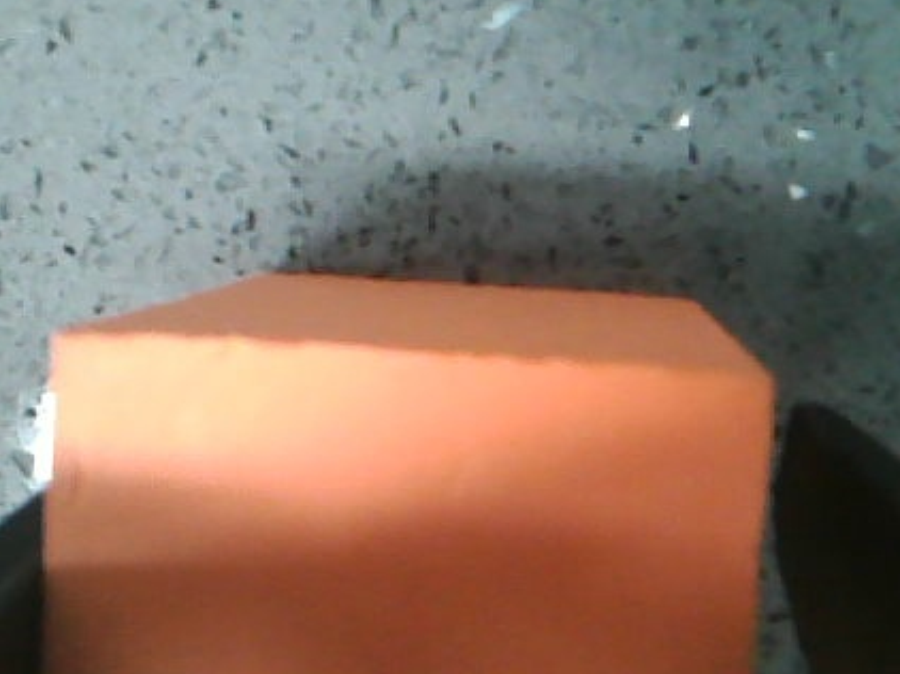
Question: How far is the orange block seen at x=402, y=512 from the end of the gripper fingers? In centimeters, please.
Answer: 3.3

